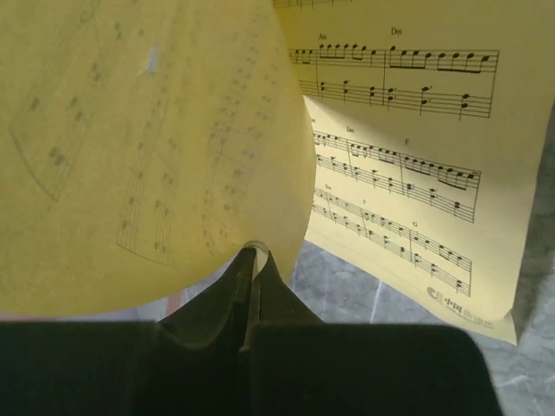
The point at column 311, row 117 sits 8 inches from the camera.
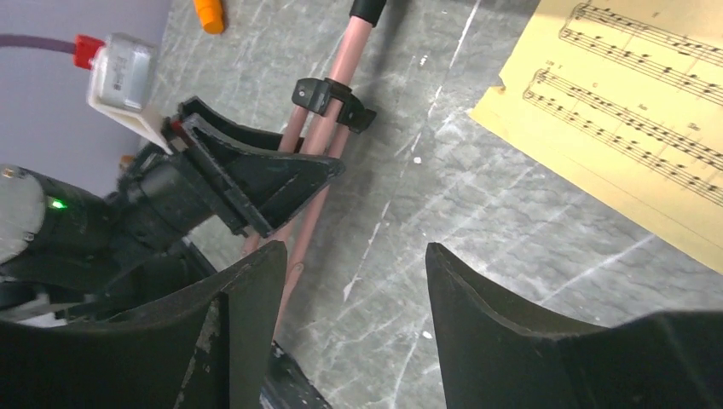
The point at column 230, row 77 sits 18 inches from the camera.
